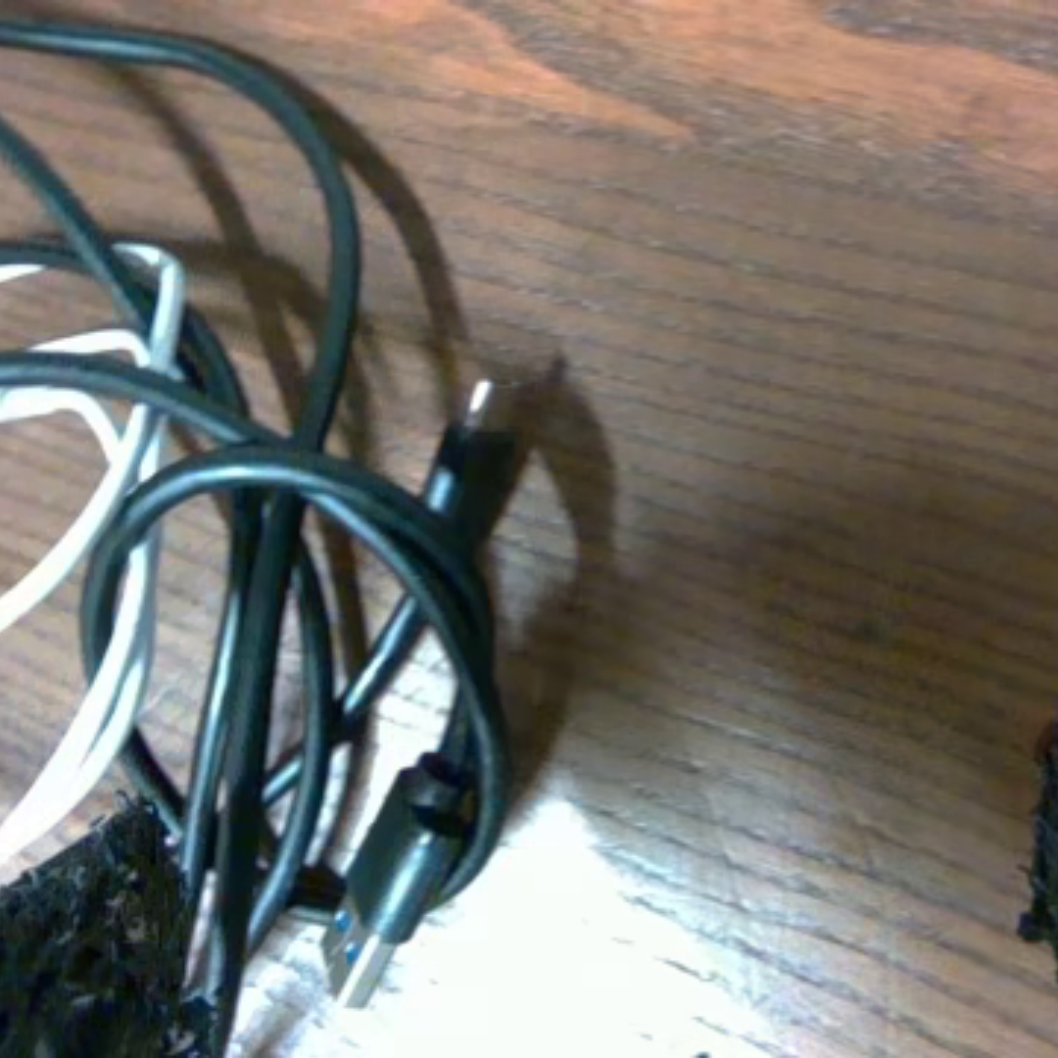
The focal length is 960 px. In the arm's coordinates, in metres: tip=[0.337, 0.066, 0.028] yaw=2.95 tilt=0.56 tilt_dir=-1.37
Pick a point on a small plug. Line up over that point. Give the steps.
Small plug: at (415, 839)
Going straight down, the gripper lands at: (640, 797)
Offset right in the picture ~ -0.026 m
Offset up in the picture ~ -0.003 m
Picture right, in the arm's axes = (cos(yaw), sin(yaw)) = (cos(2.95), sin(2.95)) = (-0.982, 0.190)
Picture up, in the arm's axes = (-sin(yaw), cos(yaw)) = (-0.190, -0.982)
Move = offset right * picture right + offset up * picture up = -0.026 * (-0.982, 0.190) + (-0.003) * (-0.190, -0.982) = (0.026, -0.002) m
Goal = tip + move = (0.337, 0.066) + (0.026, -0.002) = (0.363, 0.064) m
Distance to move = sqrt(0.026**2 + (-0.002)**2) = 0.026 m
Lined up before moving (within 0.02 m)? 0.026 >= 0.02, so no
